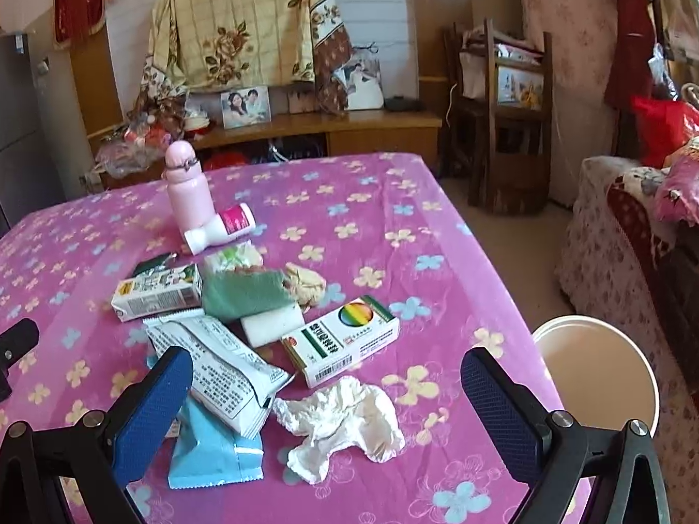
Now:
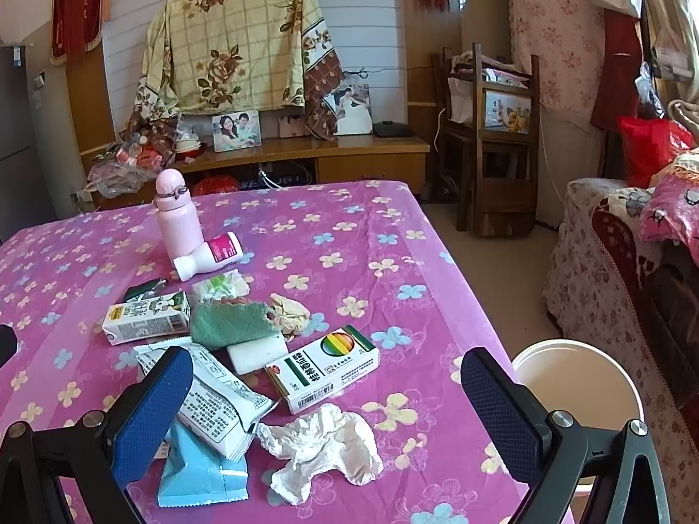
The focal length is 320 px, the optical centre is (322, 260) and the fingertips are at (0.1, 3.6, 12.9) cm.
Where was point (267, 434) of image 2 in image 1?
[284, 409]
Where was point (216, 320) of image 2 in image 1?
[229, 291]
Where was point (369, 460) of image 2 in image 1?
[390, 435]
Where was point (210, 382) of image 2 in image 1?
[223, 355]
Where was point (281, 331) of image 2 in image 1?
[297, 301]
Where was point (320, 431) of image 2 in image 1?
[339, 405]
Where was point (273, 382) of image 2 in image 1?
[289, 354]
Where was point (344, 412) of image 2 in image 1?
[364, 385]
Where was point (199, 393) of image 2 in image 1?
[212, 366]
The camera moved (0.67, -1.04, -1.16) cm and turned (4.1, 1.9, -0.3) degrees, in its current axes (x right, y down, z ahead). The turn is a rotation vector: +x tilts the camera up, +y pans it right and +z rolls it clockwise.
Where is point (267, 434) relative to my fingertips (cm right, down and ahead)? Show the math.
In image 1: (284, 409)
Lens distortion: too large to triangulate
Depth ≈ 23.1 cm
Right of the camera ≈ -4.5 cm
Down from the camera ≈ 14.2 cm
Offset = (right, down, depth) - fingertips = (-4.5, 14.2, 23.1) - (0.1, 3.6, 12.9) = (-4.6, 10.6, 10.2) cm
Would closing now pinch that exact spot? no
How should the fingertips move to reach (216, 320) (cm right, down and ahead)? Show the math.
In image 1: (229, 291)
Lens distortion: small
With the camera's turn undone = (229, 291) rotated by (-4.1, -1.9, 0.3) degrees = (216, 314)
Disparity in y = 314 - 320 = -6 px, too small to triangulate
Depth ≈ 31.0 cm
Right of the camera ≈ -10.8 cm
Down from the camera ≈ 6.1 cm
Offset = (right, down, depth) - fingertips = (-10.8, 6.1, 31.0) - (0.1, 3.6, 12.9) = (-10.9, 2.5, 18.1) cm
Would closing now pinch that exact spot? no
